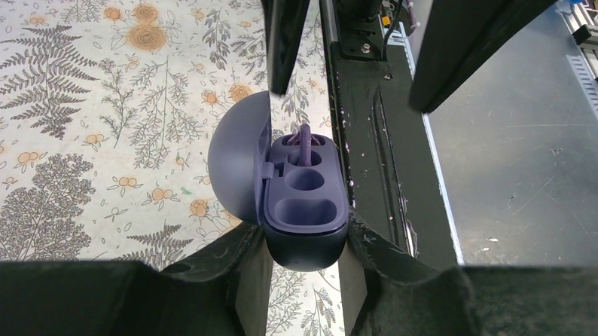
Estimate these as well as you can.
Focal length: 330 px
**How far is the lid seen at column 241, row 139 from my fingertips?**
~5.8 cm

